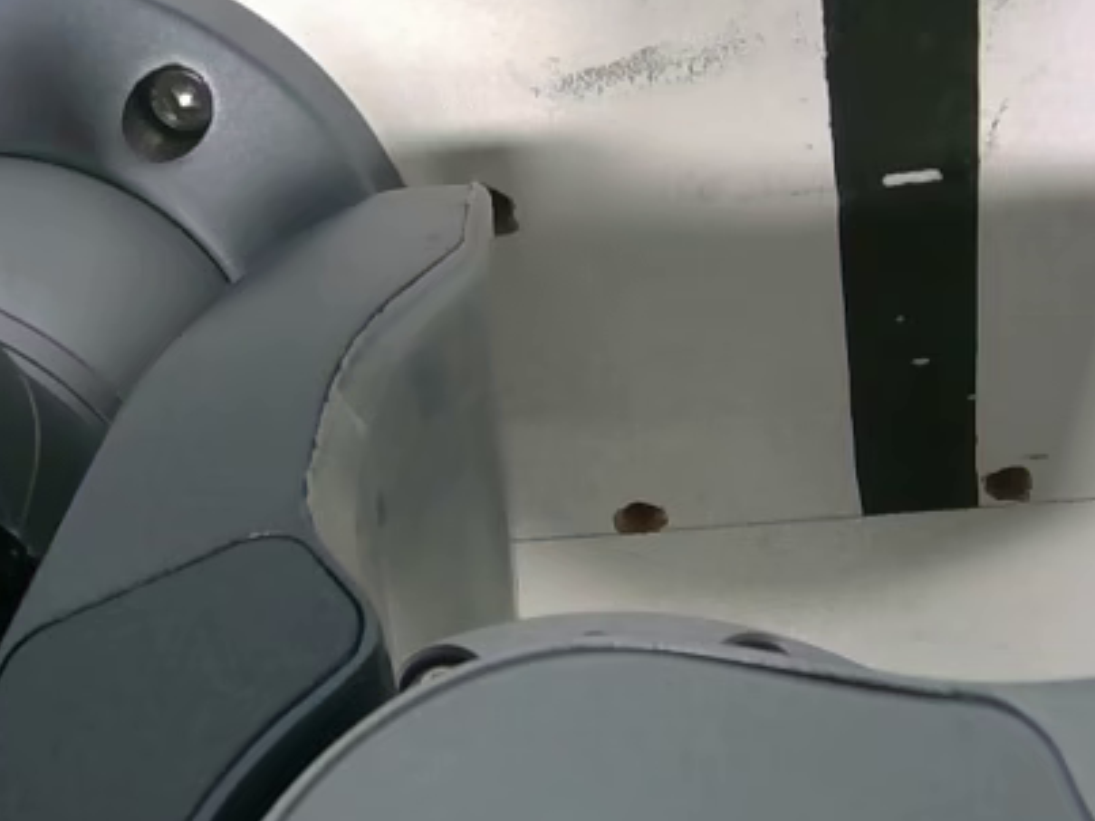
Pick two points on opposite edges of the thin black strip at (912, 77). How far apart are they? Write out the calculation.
Physical size ≈ 2.0 cm
Edge pixels: (827, 78), (977, 77)
Size in pixels = sqrt((977 - 827)^2 + (78 - 77)^2) = 150 px
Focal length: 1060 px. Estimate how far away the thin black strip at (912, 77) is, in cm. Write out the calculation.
Depth = focal length * physical size / size in pixels = 1060 * 2.0 / 150 = 14.1 cm
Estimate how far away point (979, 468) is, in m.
0.18
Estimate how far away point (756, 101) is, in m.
0.15
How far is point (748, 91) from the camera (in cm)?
15.0
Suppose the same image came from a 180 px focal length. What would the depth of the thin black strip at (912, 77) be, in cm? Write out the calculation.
Depth = focal length * physical size / size in pixels = 180 * 2.0 / 150 = 2.4 cm
